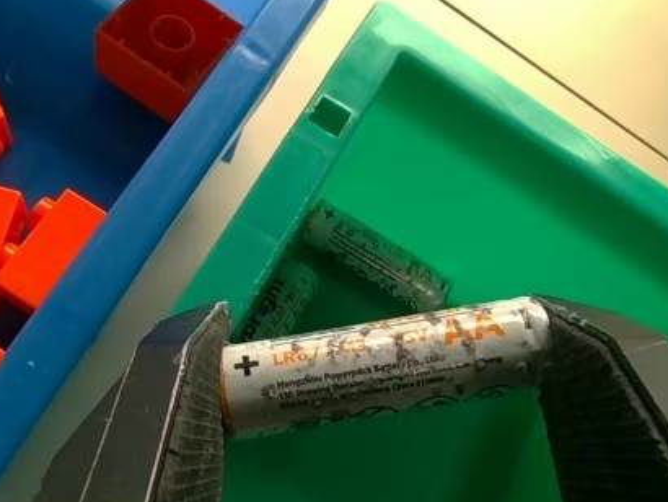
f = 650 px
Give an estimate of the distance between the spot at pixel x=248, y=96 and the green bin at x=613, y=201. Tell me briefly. Estimated: 8.2 centimetres.
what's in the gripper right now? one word Battery
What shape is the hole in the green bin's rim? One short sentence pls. The hole in the rim is roughly square.
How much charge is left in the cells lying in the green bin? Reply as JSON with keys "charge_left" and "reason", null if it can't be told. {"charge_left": null, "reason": "remaining charge can't be seen in a photo"}
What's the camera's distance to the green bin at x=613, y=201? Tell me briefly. Looks like 14.7 centimetres.
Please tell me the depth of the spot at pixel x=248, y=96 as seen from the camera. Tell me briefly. About 13.1 centimetres.
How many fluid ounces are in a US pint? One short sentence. A US pint is 16 US fluid ounces.
